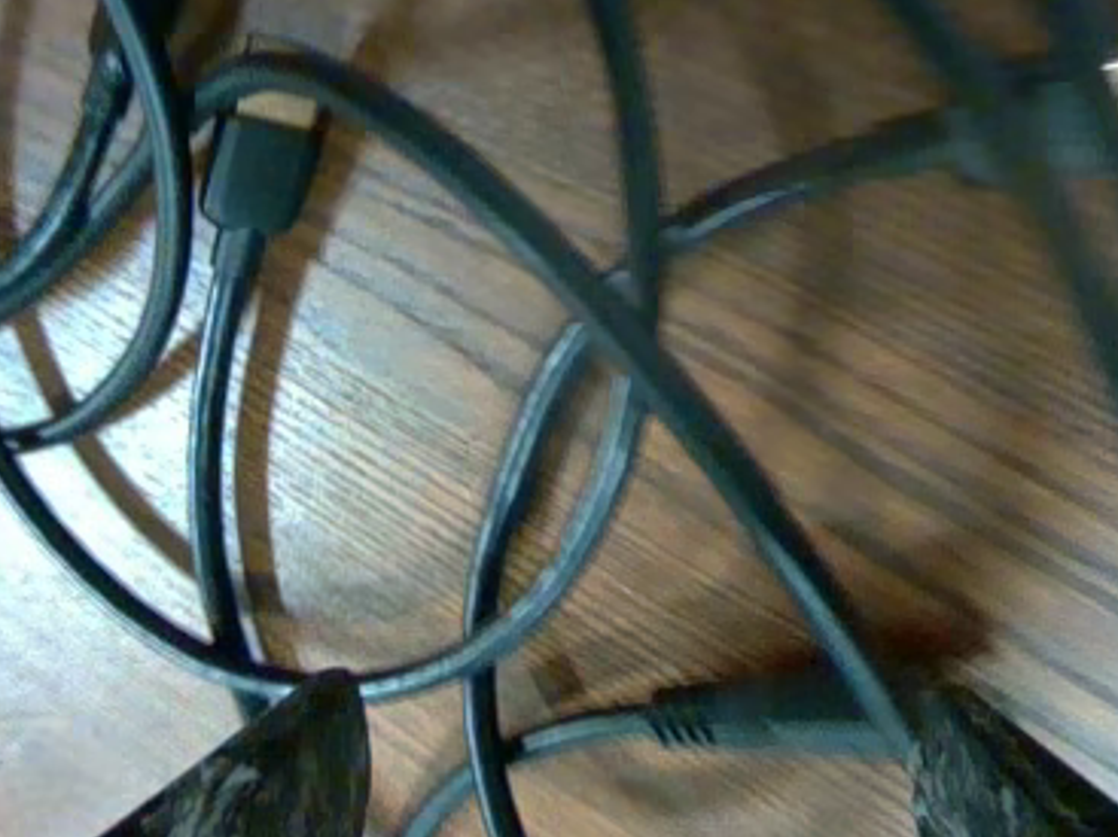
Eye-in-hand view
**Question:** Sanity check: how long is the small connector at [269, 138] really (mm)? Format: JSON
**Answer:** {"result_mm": 23}

